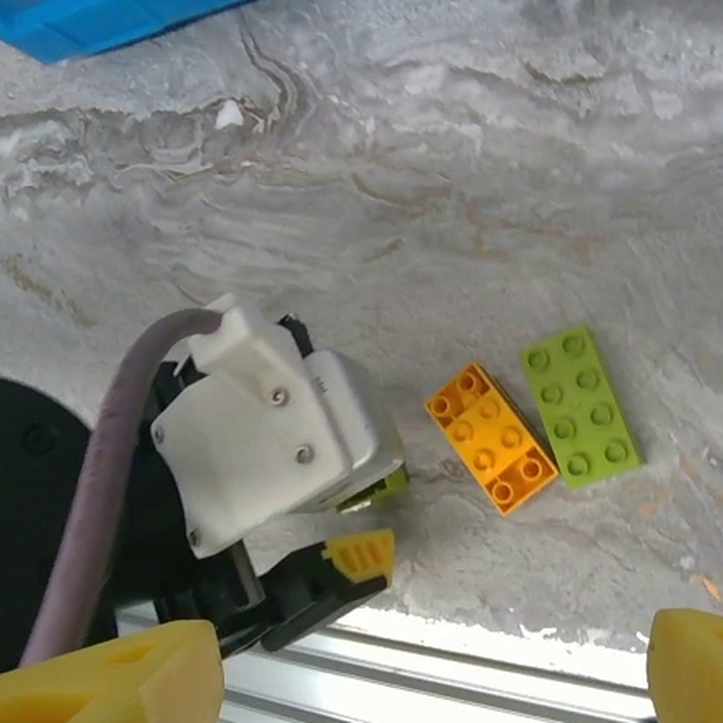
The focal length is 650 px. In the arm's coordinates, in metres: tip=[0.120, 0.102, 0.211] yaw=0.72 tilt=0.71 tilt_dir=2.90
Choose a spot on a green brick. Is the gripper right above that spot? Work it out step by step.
Green brick: pixel (592, 441)
Where the gripper would land: (644, 532)
Error right in the image ≈ -0.015 m
Error up in the image ≈ 0.039 m
Image right, in the arm's axes = (cos(yaw), sin(yaw)) = (cos(0.72), sin(0.72)) = (0.752, 0.659)
Image up, in the arm's axes = (-sin(yaw), cos(yaw)) = (-0.659, 0.752)
Move = error right × image right + error up × image up = -0.015 × (0.752, 0.659) + 0.039 × (-0.659, 0.752) = (-0.037, 0.019) m
New position = tip + move = (0.120, 0.102) + (-0.037, 0.019) = (0.083, 0.121) m
Length of the move = √((-0.037)² + 0.019²) = 0.042 m
Lined up (within 0.02 m)? 0.042 ≥ 0.02, so no
